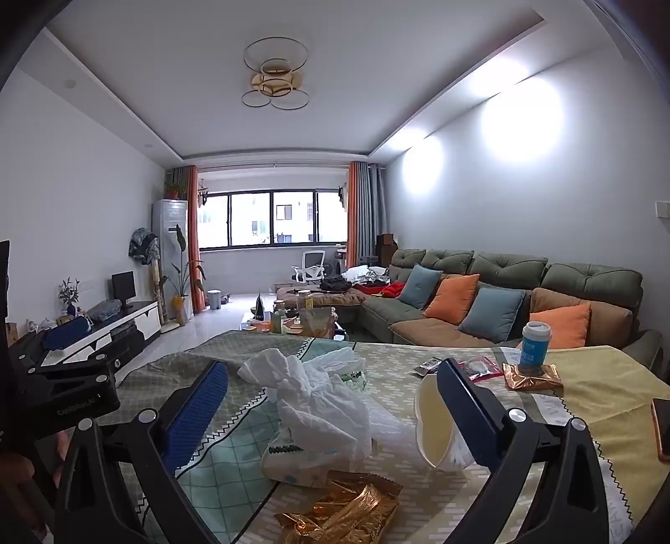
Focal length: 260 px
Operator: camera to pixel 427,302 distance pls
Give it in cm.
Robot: About 221.7 cm
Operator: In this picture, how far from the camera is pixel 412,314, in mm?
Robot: About 2072 mm
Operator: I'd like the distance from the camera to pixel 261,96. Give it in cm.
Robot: About 194.1 cm
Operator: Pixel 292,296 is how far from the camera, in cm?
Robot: About 253.8 cm
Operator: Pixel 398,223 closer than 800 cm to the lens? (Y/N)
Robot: Y
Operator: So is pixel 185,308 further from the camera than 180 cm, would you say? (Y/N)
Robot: Y
